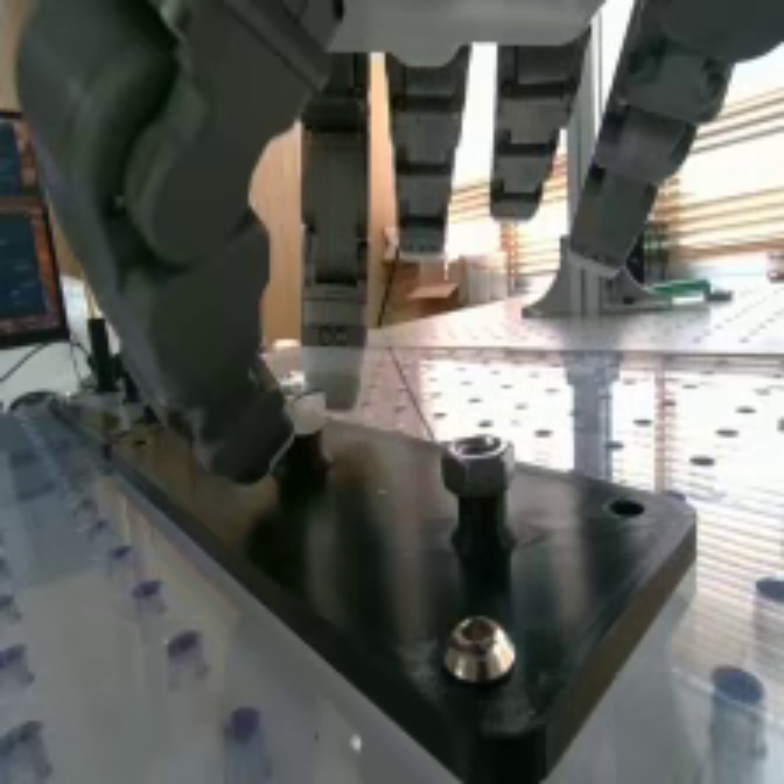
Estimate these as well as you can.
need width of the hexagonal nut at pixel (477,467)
1.3 centimeters
